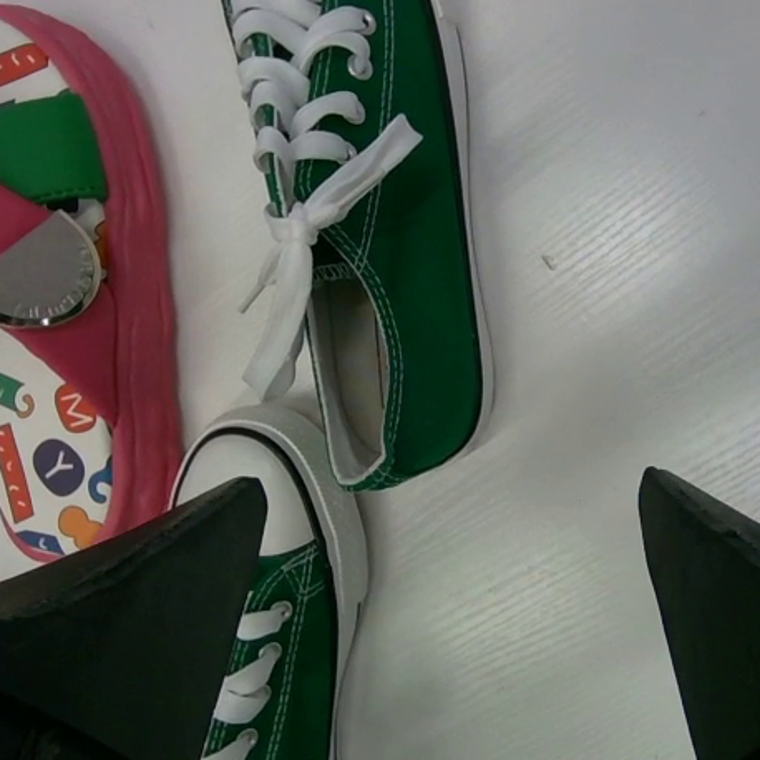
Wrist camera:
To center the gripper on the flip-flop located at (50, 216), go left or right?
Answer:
left
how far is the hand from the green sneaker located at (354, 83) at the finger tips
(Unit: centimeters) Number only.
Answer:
16.3
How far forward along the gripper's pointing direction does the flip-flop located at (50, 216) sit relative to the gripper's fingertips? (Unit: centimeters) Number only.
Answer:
14.4
